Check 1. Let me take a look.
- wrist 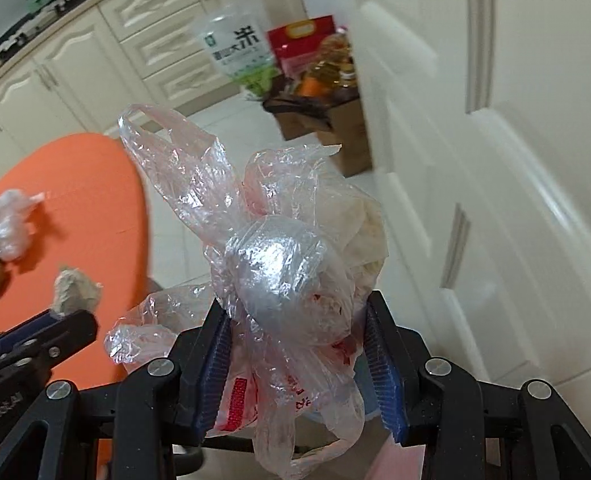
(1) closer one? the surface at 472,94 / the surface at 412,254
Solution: the surface at 472,94
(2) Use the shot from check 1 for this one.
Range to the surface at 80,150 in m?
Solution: 0.382 metres
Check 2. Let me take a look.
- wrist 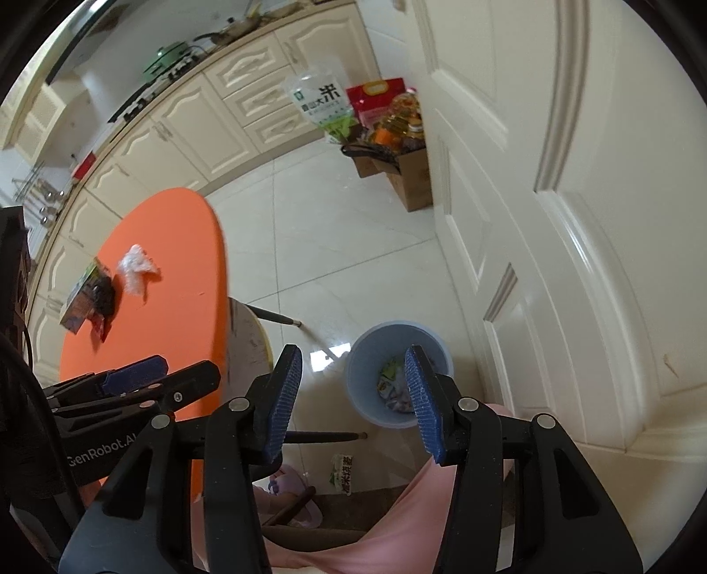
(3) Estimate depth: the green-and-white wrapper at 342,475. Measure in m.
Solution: 0.690 metres
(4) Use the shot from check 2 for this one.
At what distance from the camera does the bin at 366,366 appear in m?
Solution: 0.686 metres
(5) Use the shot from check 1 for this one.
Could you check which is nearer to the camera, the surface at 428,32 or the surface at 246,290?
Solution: the surface at 246,290
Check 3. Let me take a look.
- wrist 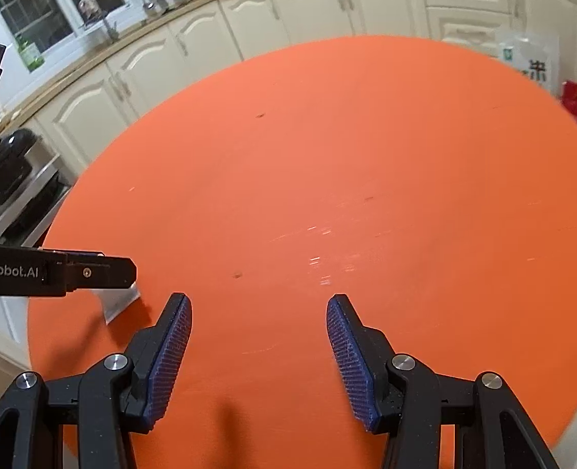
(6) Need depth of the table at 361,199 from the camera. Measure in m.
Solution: 0.170 metres
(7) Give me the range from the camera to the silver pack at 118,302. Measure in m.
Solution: 0.167 metres
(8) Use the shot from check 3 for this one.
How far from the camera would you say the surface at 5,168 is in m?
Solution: 0.513 metres
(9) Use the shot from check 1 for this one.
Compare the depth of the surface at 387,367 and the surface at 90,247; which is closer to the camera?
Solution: the surface at 387,367
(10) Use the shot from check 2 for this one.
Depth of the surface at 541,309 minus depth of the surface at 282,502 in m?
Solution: -0.333 metres
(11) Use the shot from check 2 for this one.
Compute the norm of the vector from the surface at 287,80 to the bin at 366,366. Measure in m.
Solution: 1.310 metres
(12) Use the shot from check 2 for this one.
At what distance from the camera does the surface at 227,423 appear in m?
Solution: 0.067 metres
